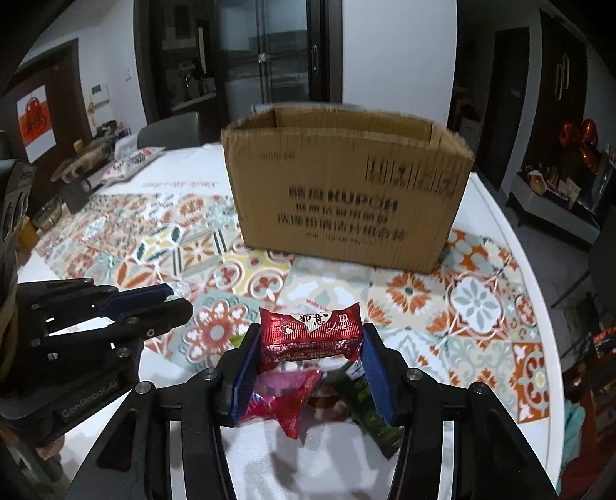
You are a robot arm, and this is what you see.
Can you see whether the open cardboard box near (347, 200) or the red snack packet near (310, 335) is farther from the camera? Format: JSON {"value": "open cardboard box"}
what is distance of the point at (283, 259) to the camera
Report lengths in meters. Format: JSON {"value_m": 0.286}
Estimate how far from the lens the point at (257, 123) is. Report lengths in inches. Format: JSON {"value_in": 9.8}
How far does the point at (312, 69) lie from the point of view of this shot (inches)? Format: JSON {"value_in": 40.2}
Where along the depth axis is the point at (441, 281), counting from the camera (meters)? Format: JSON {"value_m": 0.255}
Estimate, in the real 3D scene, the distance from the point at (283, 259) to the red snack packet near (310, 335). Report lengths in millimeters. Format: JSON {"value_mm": 186}
